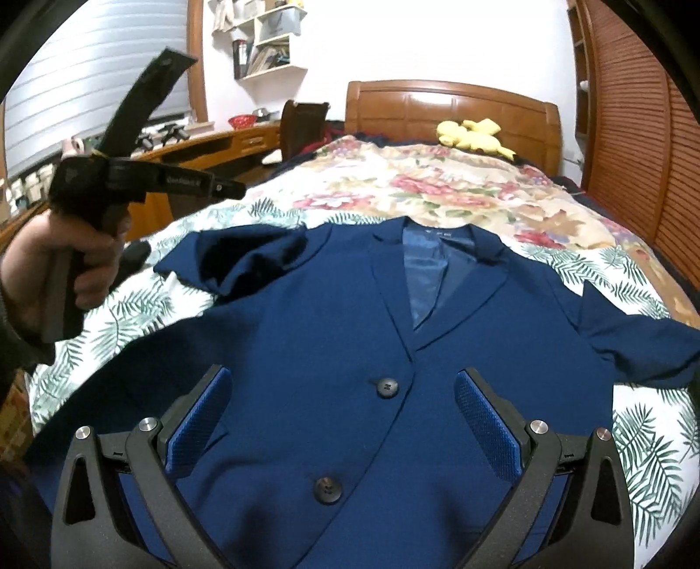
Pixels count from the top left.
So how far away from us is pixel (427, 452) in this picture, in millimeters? 162
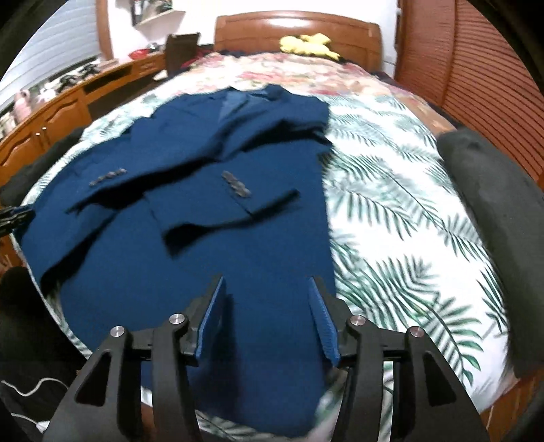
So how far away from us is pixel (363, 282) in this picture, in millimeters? 150
